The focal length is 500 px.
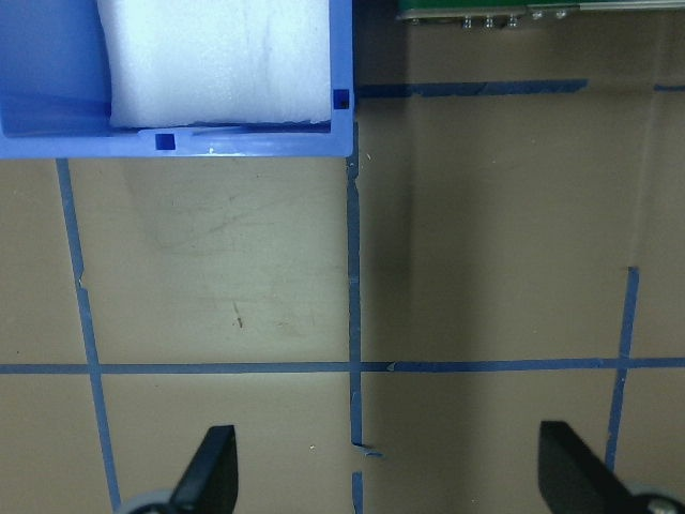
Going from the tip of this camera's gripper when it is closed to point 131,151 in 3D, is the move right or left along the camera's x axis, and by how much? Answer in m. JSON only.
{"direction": "left", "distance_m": 0.127}

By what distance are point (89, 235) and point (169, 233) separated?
0.069m

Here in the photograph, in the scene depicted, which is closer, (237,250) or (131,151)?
(131,151)

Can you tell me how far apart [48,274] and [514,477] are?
0.466 m

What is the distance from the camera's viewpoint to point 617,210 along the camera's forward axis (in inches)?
15.99

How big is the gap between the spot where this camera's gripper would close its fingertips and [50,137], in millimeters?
237

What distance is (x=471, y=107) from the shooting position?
15.23 inches

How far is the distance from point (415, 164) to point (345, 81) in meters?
0.155

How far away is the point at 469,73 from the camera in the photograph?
0.380m

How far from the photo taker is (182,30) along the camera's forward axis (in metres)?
0.355

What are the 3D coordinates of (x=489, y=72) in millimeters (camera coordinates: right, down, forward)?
(109, -141, 380)

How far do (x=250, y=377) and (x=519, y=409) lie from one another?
249 millimetres

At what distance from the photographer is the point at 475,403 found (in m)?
0.455

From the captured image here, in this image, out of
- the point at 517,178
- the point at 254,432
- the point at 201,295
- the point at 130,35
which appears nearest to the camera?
the point at 130,35

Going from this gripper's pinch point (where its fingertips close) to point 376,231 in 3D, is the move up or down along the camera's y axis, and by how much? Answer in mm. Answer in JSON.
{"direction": "up", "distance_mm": 79}

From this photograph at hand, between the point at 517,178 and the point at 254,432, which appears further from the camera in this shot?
the point at 254,432

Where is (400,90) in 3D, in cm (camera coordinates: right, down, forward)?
(4.2, -12.9, 38.4)

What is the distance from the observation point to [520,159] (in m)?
0.397

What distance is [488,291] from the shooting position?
0.427 metres

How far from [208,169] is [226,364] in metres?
0.175

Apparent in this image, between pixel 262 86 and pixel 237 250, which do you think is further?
pixel 237 250

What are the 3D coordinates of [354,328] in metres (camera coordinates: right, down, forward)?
(0.007, 0.064, 0.438)

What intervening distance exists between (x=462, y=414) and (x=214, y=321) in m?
0.242

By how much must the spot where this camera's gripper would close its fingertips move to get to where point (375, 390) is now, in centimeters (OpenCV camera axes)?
(1.4, 6.4, 29.3)

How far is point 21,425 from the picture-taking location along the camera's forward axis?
470 mm

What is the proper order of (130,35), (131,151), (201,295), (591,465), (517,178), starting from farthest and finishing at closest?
(201,295) > (517,178) > (130,35) > (131,151) > (591,465)

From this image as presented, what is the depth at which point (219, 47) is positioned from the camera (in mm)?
357
